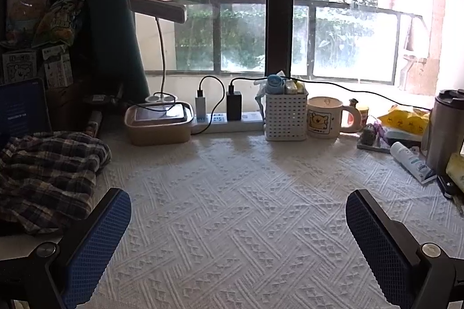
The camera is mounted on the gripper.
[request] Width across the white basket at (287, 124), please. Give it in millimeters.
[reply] 95
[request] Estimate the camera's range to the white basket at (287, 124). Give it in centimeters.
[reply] 62.6
